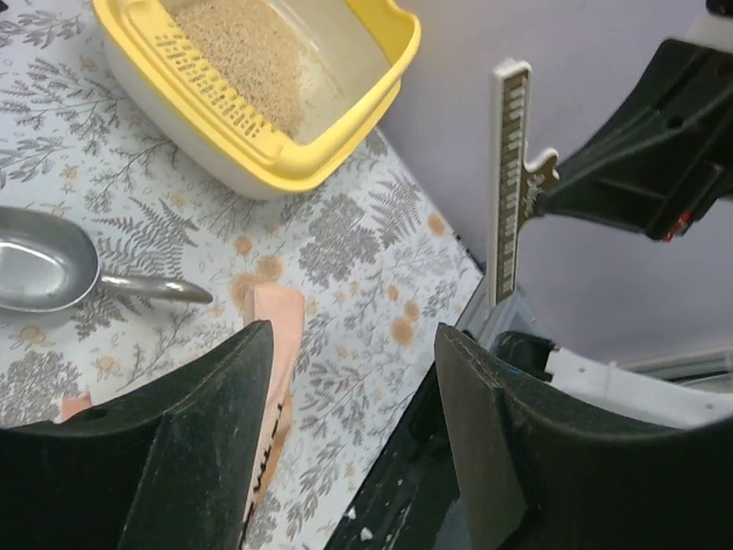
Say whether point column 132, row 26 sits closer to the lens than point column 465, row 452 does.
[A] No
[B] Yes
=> A
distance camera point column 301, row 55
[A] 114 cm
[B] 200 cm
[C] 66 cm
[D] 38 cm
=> C
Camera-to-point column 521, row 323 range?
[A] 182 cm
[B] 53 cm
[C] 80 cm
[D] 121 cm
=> C
